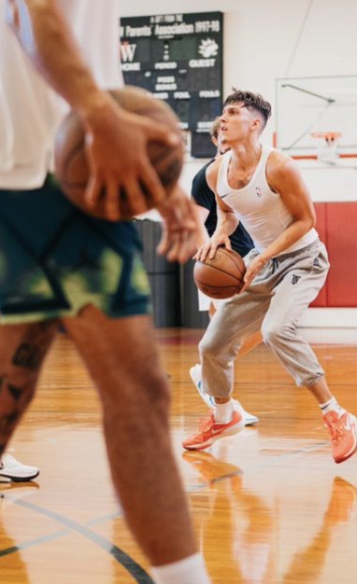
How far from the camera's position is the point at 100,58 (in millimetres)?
2104

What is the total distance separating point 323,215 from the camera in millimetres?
17760

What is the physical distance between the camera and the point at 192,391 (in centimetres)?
884

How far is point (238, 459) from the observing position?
224 inches

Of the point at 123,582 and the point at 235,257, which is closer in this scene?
the point at 123,582

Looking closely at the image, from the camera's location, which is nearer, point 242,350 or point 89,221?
point 89,221

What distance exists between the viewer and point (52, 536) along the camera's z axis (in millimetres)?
3995

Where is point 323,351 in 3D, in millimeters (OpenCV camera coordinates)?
(1586, 646, 13425)

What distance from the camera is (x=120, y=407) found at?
206 cm

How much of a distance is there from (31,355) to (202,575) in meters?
0.48

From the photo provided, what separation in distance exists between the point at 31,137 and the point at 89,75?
0.22 metres

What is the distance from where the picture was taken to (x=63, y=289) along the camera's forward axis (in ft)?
6.76

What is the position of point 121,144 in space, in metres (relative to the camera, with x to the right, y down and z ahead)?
(-0.09, -0.23, 1.91)

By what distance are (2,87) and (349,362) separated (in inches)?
386

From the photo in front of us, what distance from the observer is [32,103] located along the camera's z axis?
2102 millimetres

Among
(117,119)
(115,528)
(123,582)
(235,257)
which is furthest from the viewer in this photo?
(235,257)

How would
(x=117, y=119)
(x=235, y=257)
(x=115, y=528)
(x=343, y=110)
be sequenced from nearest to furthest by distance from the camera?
(x=117, y=119), (x=115, y=528), (x=235, y=257), (x=343, y=110)

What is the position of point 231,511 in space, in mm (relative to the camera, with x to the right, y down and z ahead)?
(189, 779, 4420)

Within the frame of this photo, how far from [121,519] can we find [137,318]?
7.56 ft

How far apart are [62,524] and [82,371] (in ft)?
21.2

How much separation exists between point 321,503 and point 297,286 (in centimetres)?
133

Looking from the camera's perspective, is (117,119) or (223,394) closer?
(117,119)

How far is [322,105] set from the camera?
54.1 ft
